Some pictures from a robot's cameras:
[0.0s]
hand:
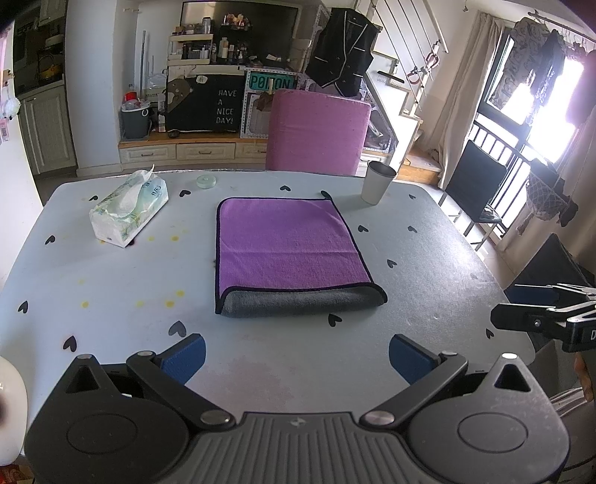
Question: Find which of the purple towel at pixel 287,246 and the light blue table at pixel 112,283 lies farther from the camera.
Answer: The purple towel

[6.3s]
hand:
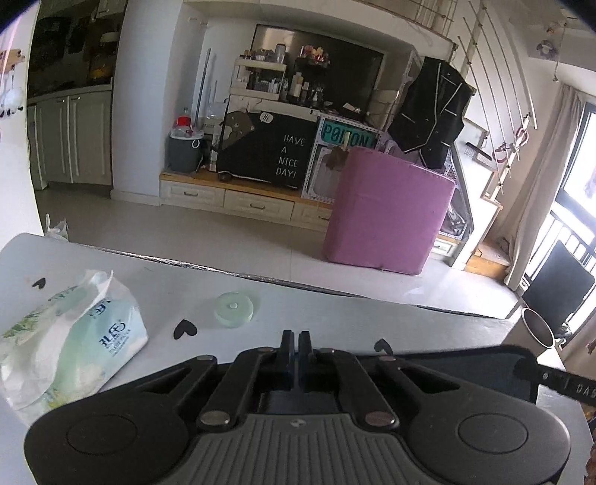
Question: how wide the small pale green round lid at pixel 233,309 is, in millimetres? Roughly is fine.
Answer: About 51 millimetres

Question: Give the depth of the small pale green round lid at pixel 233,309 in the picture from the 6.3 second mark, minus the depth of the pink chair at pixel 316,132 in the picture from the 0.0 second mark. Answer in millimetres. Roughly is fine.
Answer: -1535 millimetres

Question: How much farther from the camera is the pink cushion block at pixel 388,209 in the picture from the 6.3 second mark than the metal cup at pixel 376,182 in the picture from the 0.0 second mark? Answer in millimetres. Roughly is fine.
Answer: 939 millimetres

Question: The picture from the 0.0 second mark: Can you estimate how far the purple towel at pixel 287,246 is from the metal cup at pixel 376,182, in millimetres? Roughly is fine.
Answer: About 320 millimetres

